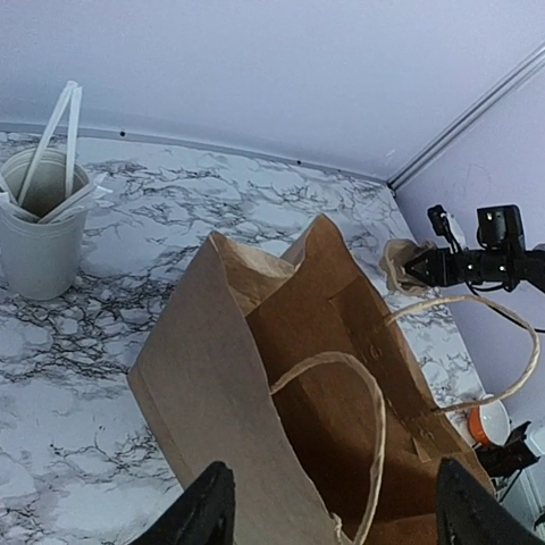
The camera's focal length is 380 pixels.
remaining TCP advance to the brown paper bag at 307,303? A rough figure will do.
20cm or so.
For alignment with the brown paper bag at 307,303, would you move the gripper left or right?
I'd say left.
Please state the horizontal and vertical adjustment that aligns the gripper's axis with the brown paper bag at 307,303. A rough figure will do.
Move the gripper 2cm left and 5cm down.
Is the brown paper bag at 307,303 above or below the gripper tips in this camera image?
The brown paper bag at 307,303 appears above the gripper tips in the camera image.
